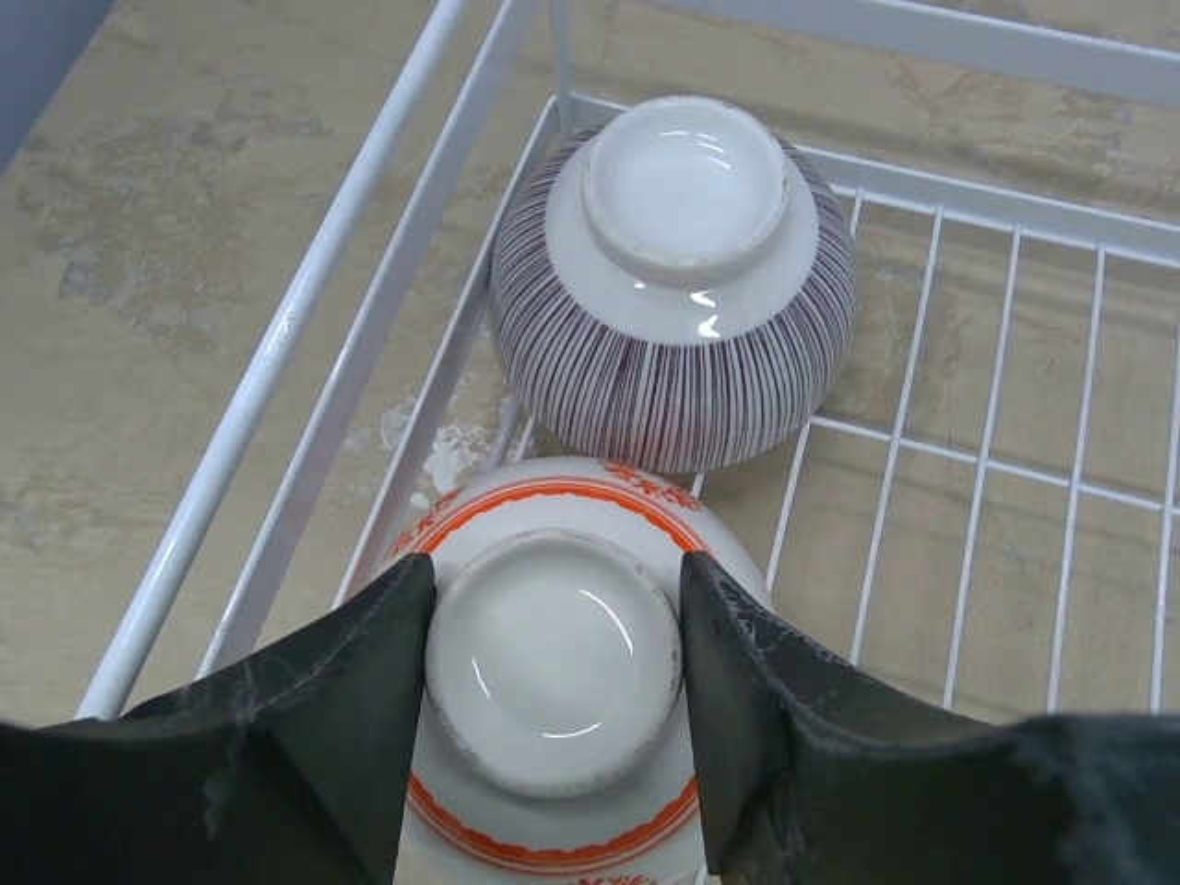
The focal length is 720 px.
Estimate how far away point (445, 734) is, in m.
0.133
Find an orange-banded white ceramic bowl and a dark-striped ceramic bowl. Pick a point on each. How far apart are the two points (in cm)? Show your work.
Orange-banded white ceramic bowl: at (550, 668), depth: about 13.6 cm
Dark-striped ceramic bowl: at (673, 305), depth: about 17.0 cm
Offset across the image: about 8.0 cm
Depth offset = 17.0 - 13.6 = 3.4 cm
Total distance = sqrt(offset across the image^2 + depth offset^2) = sqrt(8.0^2 + 3.4^2) = 8.7 cm
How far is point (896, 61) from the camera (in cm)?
31.0
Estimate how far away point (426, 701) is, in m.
0.135
